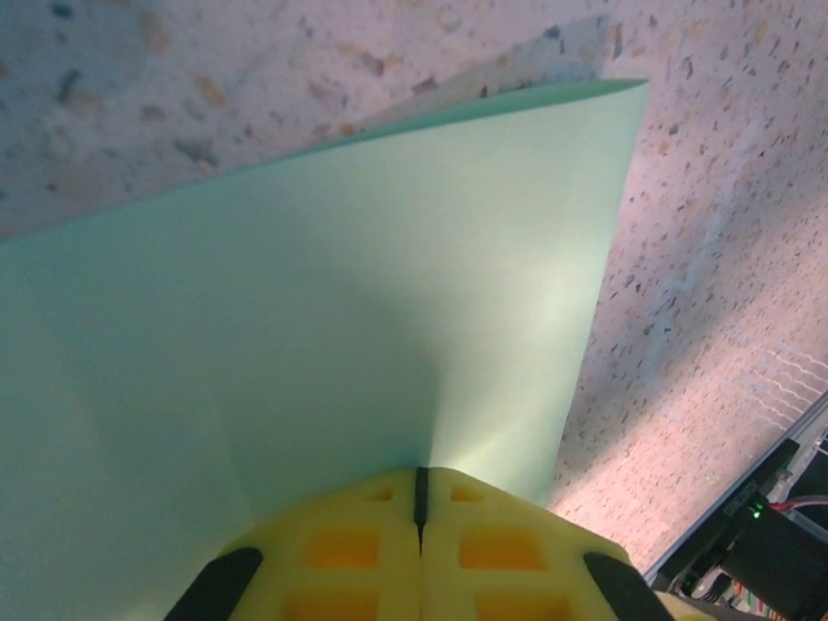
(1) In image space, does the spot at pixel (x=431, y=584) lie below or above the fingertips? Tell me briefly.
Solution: In the 2D image, the spot at pixel (x=431, y=584) is below the fingertips.
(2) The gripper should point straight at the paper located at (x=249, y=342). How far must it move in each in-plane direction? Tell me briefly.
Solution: You'd go 20 mm left and 44 mm up.
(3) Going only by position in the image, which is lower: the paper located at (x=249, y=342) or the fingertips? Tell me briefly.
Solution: In the image, the fingertips appear lower than the paper located at (x=249, y=342).
